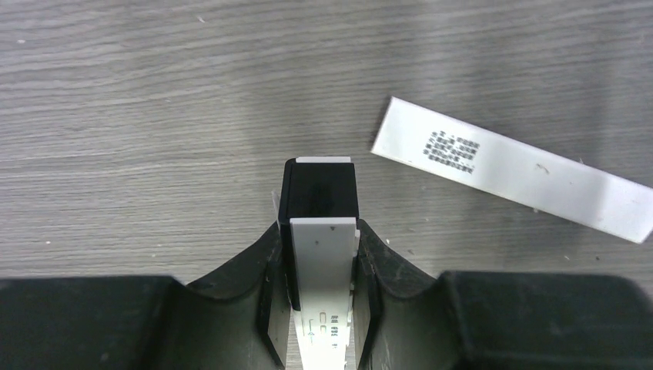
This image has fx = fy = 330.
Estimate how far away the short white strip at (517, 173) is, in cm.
16.8
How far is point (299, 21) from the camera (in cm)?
15.0
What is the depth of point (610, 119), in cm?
15.5
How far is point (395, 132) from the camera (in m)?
0.161
